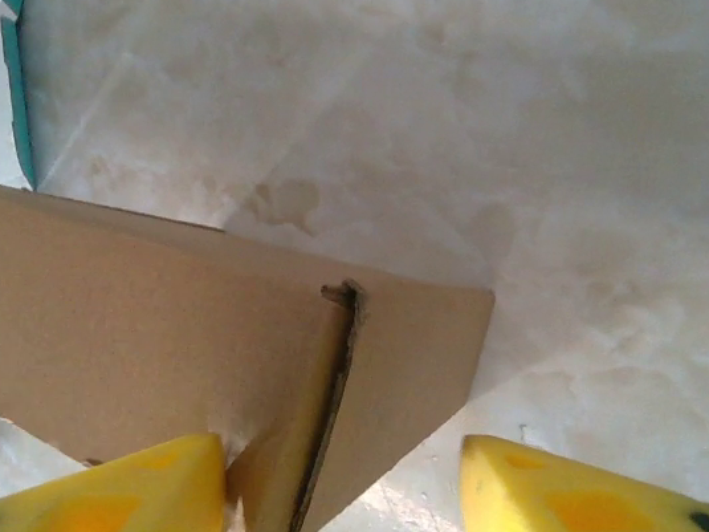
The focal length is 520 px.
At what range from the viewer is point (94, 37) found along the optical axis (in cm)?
33.9

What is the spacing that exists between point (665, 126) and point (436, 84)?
0.317ft

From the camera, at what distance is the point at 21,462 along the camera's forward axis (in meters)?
0.346

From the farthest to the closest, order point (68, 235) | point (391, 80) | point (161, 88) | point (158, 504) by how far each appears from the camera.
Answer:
point (161, 88)
point (391, 80)
point (68, 235)
point (158, 504)

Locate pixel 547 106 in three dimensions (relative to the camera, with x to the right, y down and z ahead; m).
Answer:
(0.082, -0.068, 0.222)

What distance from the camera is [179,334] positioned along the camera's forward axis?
0.104 meters

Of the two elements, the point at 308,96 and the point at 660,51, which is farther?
the point at 308,96

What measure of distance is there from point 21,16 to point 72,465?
320mm

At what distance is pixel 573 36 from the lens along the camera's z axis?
22.0 cm

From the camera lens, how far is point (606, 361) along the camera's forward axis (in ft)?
0.686

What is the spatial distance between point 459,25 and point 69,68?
0.266m

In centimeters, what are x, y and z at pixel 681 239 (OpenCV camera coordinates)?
(12.5, -1.0, 20.1)

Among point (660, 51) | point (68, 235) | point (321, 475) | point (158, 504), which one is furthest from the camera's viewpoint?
point (660, 51)

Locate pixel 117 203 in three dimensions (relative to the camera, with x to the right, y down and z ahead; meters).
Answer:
(-0.149, -0.039, 0.322)

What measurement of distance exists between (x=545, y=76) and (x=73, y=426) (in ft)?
0.707

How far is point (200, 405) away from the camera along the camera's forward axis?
99 mm

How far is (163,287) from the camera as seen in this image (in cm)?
10.7

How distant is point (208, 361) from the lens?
0.328 ft

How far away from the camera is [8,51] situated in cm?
35.2

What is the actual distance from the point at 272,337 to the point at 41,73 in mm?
368

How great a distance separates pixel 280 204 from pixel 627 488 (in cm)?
22.5

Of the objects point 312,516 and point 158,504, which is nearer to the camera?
point 158,504

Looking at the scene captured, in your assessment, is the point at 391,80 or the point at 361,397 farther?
the point at 391,80
